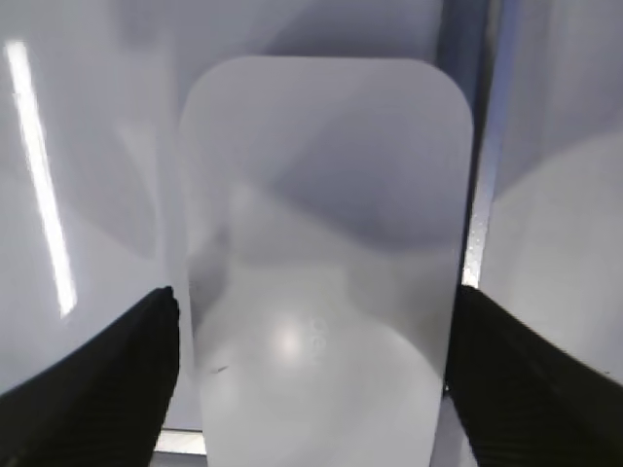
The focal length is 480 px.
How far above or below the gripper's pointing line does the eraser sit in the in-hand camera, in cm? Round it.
up by 3 cm
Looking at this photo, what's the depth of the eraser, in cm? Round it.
10 cm
